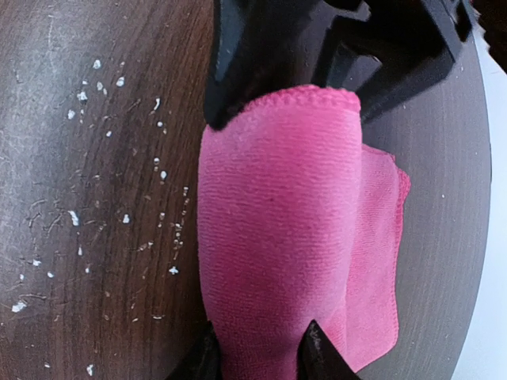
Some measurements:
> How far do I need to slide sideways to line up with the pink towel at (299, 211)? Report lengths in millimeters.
Right: 10 mm.
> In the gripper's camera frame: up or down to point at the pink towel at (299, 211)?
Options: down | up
up
